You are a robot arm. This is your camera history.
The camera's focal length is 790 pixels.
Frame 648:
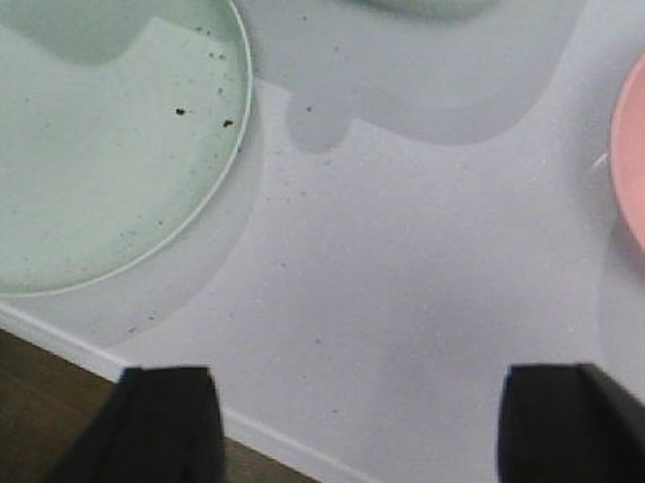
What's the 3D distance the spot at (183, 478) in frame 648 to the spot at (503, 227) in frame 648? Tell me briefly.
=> roughly 10.5 inches
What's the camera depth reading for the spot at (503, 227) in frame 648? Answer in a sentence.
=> It's 13.3 inches away.
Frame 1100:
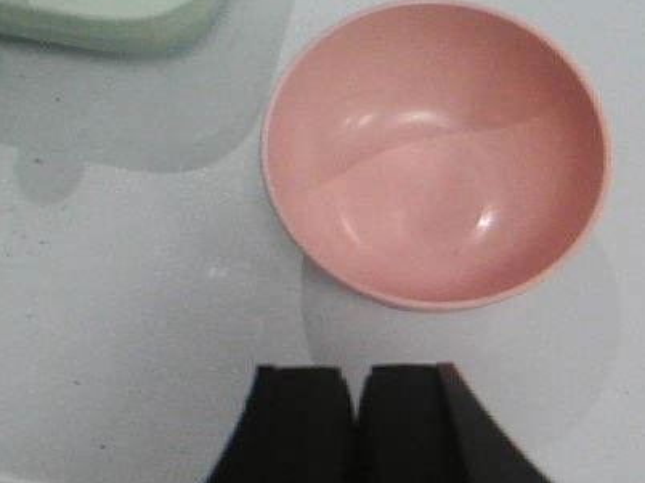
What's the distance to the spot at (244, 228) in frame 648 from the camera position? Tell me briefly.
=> Somewhere near 13.9 inches.
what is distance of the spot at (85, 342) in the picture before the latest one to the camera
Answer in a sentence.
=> The depth is 13.8 inches.
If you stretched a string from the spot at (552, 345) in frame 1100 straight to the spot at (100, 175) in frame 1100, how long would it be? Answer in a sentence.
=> It comes to 8.6 inches.
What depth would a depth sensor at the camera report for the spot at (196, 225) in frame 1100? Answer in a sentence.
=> Its depth is about 14.3 inches.
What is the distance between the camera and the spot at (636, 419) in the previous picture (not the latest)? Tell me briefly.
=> 3.6 inches, roughly.
